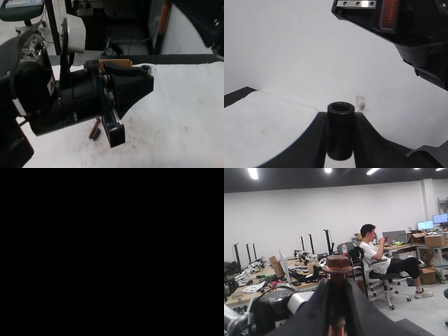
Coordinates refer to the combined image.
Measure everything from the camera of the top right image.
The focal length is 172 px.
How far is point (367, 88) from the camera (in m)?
0.649
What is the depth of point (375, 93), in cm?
64.7
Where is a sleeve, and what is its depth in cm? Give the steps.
Pixel: (340, 136)
Edges: (341, 102), (341, 160)
Size in the image = 160 − 102 = 58 px
Actual size ≈ 3.6 cm
Distance from the camera = focal length × actual size / size in the image = 172 × 3.6 / 58 = 10.7 cm
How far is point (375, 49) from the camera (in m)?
0.585
